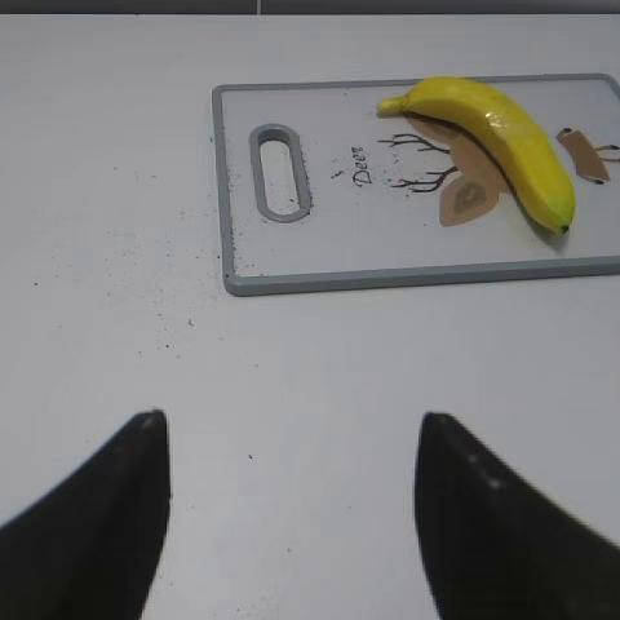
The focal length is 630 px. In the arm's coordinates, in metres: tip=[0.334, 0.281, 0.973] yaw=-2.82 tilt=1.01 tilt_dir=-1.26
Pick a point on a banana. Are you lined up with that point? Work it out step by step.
Banana: pixel (469, 103)
Going straight down, the gripper lands: below the picture
Offset right in the picture: about 0.142 m
Offset up in the picture: about 0.367 m
Picture right, in the arm's axes = (cos(yaw), sin(yaw)) = (cos(-2.82), sin(-2.82)) = (-0.949, -0.316)
Picture up, in the arm's axes = (-sin(yaw), cos(yaw)) = (0.316, -0.949)
Move = offset right * picture right + offset up * picture up = 0.142 * (-0.949, -0.316) + 0.367 * (0.316, -0.949) = (-0.019, -0.393) m
Target = tip + move = (0.334, 0.281) + (-0.019, -0.393) = (0.315, -0.112) m
Distance to move = sqrt((-0.019)^2 + (-0.393)^2) = 0.393 m
Lined up (within 0.02 m)? 0.393 >= 0.02, so no
